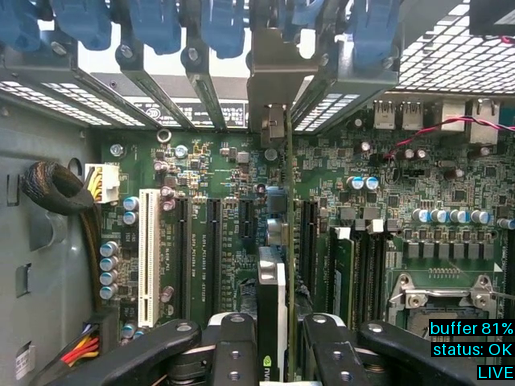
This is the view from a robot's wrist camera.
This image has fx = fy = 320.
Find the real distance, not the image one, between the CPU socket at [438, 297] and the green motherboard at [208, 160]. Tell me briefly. roughly 7.1 in
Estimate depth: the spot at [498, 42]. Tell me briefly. Estimated at 4.5 in.
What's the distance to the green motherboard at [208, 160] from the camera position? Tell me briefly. Roughly 8.2 in.
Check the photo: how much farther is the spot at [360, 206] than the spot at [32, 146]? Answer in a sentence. It's 2.4 in deeper.
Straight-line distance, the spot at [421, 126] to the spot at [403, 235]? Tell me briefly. Around 2.8 in, point to point.
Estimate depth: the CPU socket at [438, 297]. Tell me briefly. Looks like 8.4 in.
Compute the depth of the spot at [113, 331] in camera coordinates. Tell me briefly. Maybe 7.7 in.
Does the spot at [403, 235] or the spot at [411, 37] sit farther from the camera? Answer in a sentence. The spot at [403, 235] lies farther out.
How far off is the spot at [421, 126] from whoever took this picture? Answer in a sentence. It's 7.7 in away.
